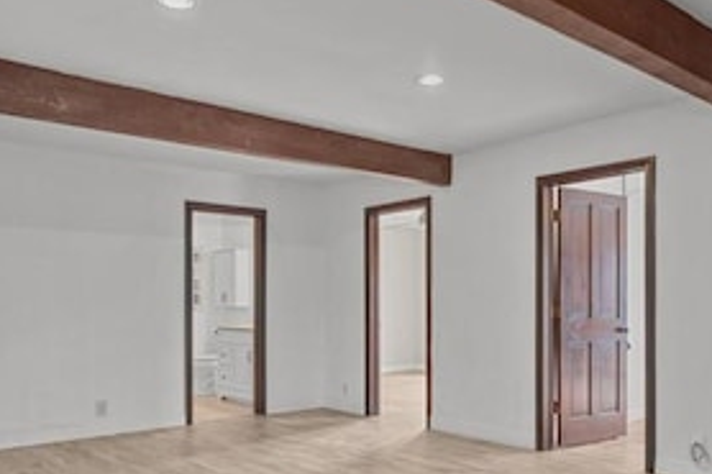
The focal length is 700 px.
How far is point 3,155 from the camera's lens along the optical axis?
5.59 metres

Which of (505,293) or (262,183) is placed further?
(262,183)

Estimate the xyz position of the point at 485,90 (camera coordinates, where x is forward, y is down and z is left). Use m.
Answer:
(4.15, -0.83, -0.77)

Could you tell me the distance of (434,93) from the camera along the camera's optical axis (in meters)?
4.22

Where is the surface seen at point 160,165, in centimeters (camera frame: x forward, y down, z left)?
(625, -58, 165)

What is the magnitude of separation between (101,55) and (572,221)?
11.1 ft

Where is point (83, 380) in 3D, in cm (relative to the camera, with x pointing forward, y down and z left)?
(578, 120, 220)

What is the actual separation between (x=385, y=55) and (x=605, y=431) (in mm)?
3524

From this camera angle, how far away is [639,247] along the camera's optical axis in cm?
727

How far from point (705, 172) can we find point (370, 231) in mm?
3397

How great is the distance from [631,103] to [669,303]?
50.5 inches

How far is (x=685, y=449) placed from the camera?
413 cm

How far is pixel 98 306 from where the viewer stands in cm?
593

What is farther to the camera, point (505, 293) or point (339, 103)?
point (505, 293)

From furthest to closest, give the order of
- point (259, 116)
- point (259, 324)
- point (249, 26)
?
point (259, 324), point (259, 116), point (249, 26)

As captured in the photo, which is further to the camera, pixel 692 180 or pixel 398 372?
pixel 398 372

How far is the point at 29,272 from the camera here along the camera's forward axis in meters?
5.62

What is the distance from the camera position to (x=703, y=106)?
4.24 meters

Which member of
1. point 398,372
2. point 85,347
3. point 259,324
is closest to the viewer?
point 85,347

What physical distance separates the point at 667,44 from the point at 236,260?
639 centimetres

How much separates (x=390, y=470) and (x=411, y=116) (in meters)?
2.35

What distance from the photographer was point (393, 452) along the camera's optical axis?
5.07 metres

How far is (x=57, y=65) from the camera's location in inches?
153
